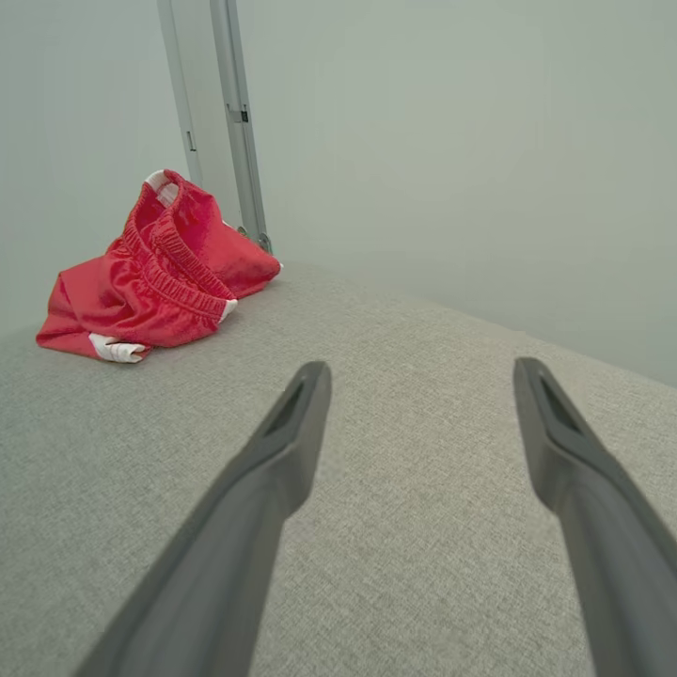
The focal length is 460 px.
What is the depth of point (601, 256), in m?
0.595
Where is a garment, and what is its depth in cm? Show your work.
Position in the image: (148, 297)
Endpoints: (85, 355), (220, 218)
Apparent size = sqrt((220 - 85)^2 + (355 - 218)^2) = 192 px
True size: about 17.0 cm
Depth = focal length * true size / apparent size = 460 * 17.0 / 192 = 40.7 cm
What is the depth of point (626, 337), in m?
0.624
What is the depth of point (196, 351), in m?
0.403
